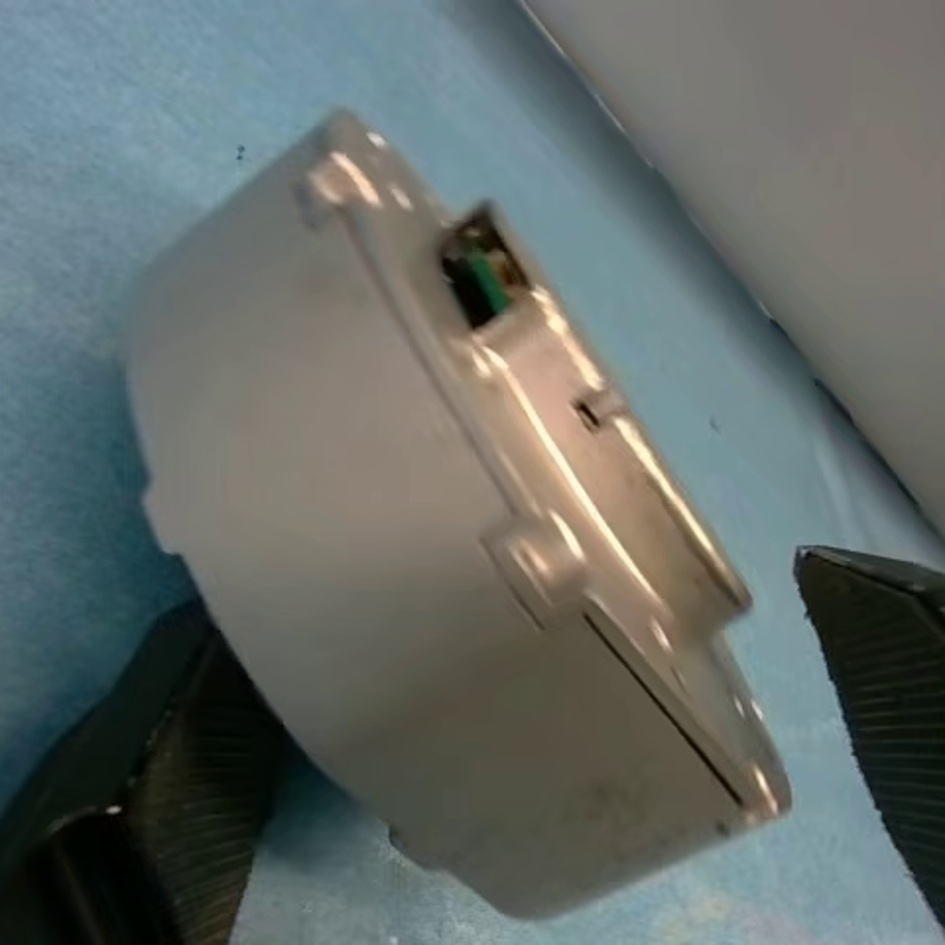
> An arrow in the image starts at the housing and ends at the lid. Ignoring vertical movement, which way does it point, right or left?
right
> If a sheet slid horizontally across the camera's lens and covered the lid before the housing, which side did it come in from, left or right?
right
